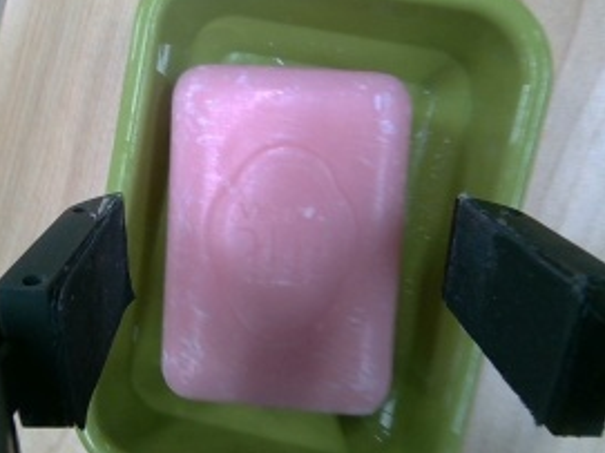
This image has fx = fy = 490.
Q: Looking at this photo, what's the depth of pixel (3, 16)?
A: about 5.4 in
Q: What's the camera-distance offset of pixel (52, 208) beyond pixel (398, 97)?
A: about 1.6 in
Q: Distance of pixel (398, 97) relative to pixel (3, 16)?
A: about 4.8 in
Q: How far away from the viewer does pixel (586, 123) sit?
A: about 5.7 in
